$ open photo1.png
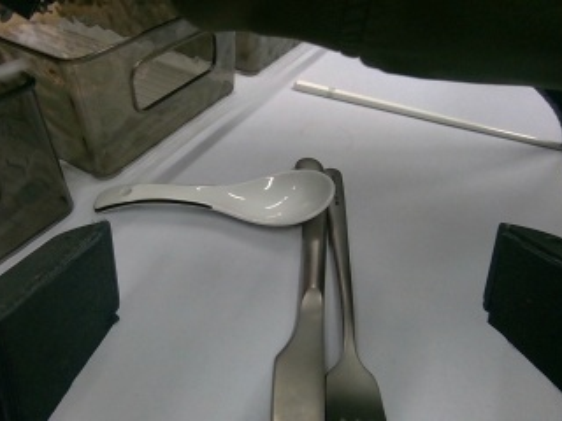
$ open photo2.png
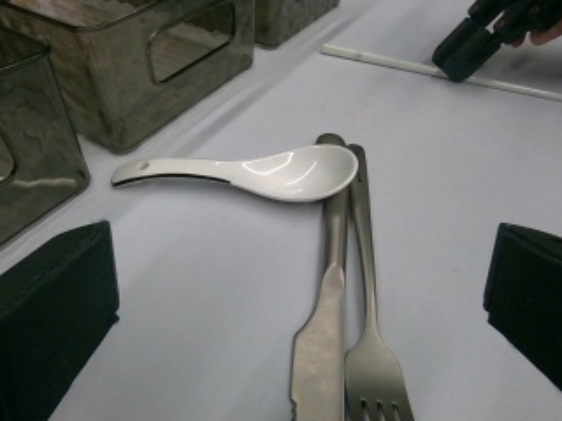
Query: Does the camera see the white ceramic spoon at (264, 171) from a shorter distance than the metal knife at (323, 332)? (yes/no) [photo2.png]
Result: No.
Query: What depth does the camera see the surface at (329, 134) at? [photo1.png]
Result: 292 millimeters.
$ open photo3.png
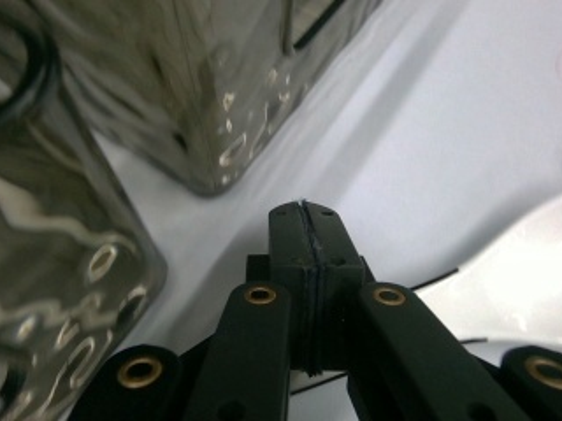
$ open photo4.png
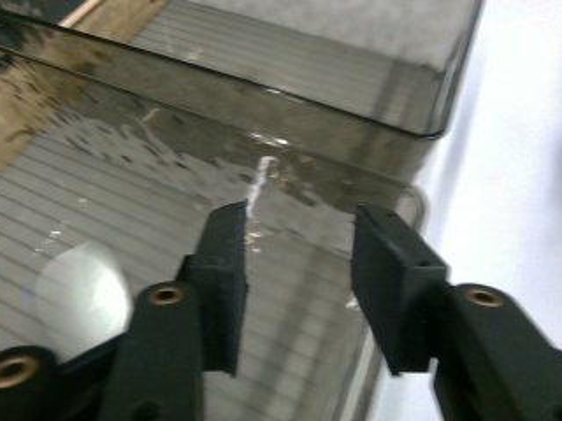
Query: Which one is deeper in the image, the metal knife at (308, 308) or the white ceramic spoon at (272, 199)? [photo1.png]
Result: The white ceramic spoon.
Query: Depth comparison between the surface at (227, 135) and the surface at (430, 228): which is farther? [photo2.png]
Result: The surface at (227, 135).
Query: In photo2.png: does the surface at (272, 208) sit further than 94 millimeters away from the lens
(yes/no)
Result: Yes.
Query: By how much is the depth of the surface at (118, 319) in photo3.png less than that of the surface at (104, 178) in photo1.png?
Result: 137 millimeters.
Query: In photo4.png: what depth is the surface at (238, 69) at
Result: 290 millimeters.
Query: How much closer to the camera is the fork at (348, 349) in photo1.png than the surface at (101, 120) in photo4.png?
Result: 38 millimeters.
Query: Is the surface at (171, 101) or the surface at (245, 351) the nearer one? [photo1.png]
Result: The surface at (245, 351).
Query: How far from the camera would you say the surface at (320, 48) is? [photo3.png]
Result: 124 millimeters.
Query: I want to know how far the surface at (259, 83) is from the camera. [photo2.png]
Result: 296 millimeters.
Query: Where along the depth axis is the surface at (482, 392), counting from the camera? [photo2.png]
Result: 151 millimeters.
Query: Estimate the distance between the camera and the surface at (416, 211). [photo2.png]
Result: 216 millimeters.
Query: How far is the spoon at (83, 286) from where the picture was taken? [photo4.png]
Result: 201 millimeters.
